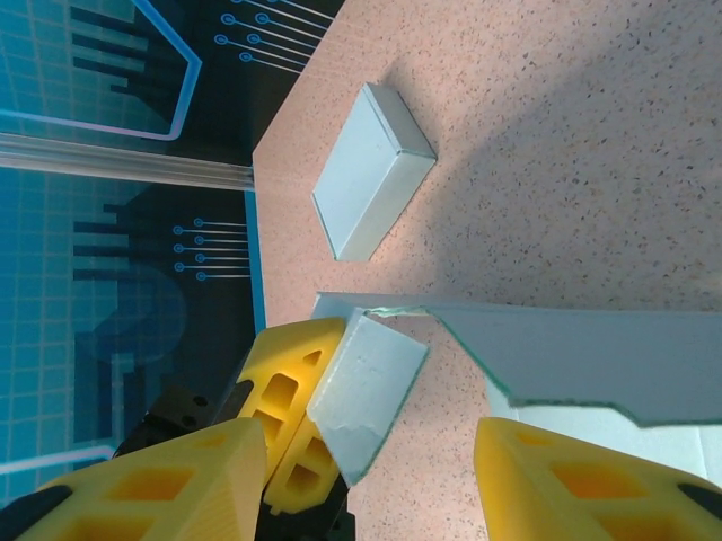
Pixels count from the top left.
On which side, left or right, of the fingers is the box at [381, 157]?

right

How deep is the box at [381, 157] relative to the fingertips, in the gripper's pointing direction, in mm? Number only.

339

